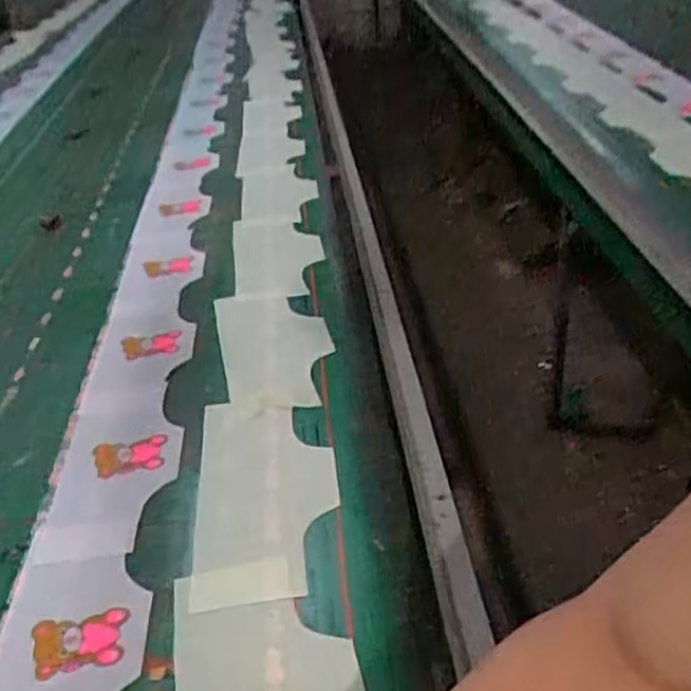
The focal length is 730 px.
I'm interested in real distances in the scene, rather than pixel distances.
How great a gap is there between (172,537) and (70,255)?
29.80 inches

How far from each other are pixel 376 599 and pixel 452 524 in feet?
0.413

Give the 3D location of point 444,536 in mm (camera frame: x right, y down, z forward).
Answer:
(103, 199, 758)

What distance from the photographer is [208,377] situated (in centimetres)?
95.1

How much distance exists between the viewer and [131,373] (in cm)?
98.1

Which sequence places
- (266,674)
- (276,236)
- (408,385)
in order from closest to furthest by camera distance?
1. (266,674)
2. (408,385)
3. (276,236)

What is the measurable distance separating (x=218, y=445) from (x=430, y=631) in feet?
1.075

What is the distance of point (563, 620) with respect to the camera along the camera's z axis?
16.58 inches

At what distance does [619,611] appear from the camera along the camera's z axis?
40.0 centimetres

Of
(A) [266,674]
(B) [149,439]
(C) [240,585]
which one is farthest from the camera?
(B) [149,439]

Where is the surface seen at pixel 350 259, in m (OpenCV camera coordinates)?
(0.007, -0.134, 1.135)

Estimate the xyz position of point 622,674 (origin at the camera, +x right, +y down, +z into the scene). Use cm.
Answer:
(15.2, 18.0, 39.8)

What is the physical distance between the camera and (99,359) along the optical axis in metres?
1.008

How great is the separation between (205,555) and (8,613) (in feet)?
0.616

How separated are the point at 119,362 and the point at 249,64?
1.606 meters

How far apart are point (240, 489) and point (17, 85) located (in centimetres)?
170.0

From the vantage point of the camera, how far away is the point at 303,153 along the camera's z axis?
1674 millimetres

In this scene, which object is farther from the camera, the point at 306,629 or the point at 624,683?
the point at 306,629

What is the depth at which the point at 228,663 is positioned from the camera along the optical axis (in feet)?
2.079

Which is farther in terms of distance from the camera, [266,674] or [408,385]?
[408,385]

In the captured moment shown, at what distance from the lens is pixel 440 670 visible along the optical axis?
0.648m

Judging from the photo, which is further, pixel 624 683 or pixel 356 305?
pixel 356 305

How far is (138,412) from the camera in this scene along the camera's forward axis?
91.5 centimetres
